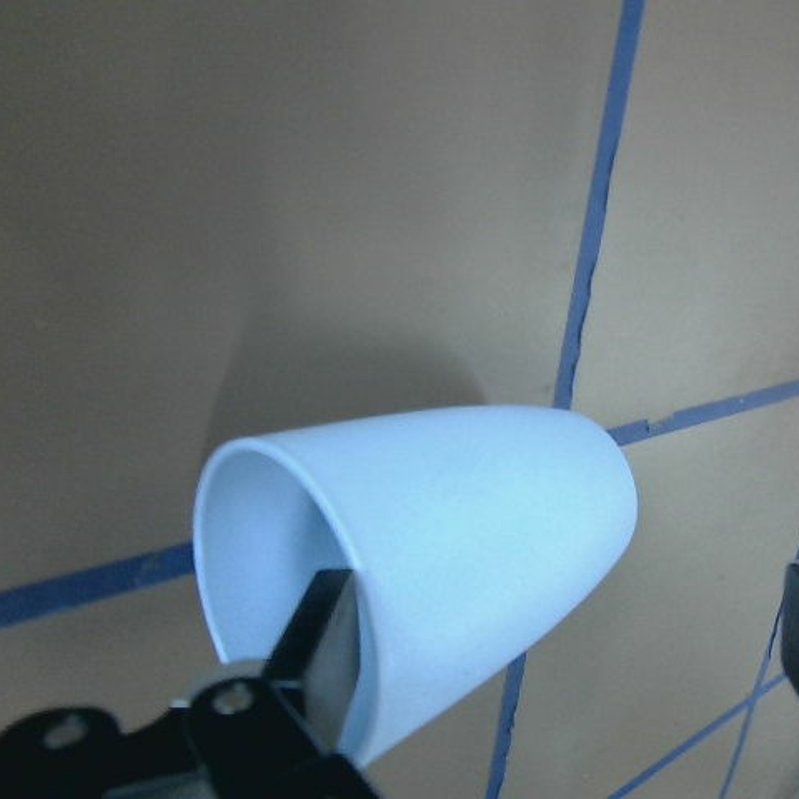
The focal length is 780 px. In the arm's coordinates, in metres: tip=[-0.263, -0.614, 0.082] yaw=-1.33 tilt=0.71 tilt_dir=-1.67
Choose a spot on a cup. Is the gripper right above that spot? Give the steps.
Cup: at (476, 523)
Going straight down, the gripper lands at: (507, 539)
Error right in the image: about -0.007 m
Error up in the image: about 0.005 m
Image right, in the arm's axes = (cos(yaw), sin(yaw)) = (cos(-1.33), sin(-1.33)) = (0.238, -0.971)
Image up, in the arm's axes = (-sin(yaw), cos(yaw)) = (0.971, 0.238)
Move = error right * image right + error up * image up = -0.007 * (0.238, -0.971) + 0.005 * (0.971, 0.238) = (0.003, 0.008) m
Target = tip + move = (-0.263, -0.614) + (0.003, 0.008) = (-0.260, -0.606) m
Length of the move = sqrt(0.003^2 + 0.008^2) = 0.009 m
Lined up (within 0.02 m)? 0.009 < 0.02, so yes
